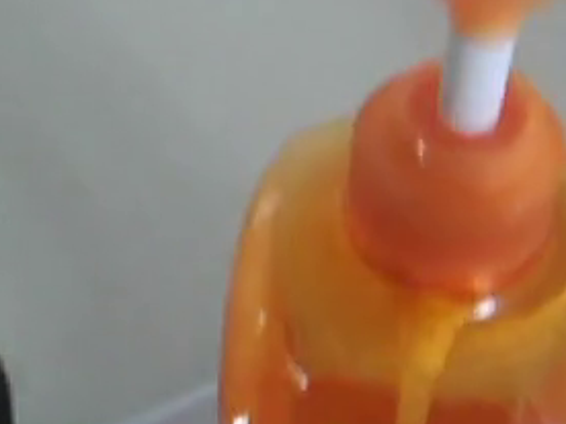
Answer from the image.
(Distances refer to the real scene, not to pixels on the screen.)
Between point (130, 148) and point (160, 220), how far is it? Tell me briefly.

The Euclidean distance from point (160, 220) to point (130, 148) measures 0.046 m.

Between point (99, 214) and point (103, 240), how far is it? Answer in a sentence.

Measured point to point, point (103, 240) and point (99, 214) are 0.015 m apart.

Roughly how far is point (115, 68) from point (7, 175) in the actual scene? Tell me briefly.

As the crow flies, point (115, 68) to point (7, 175) is 0.080 m.

Quick one: point (103, 240) nearer the lens than point (519, 33)? True or false?

True

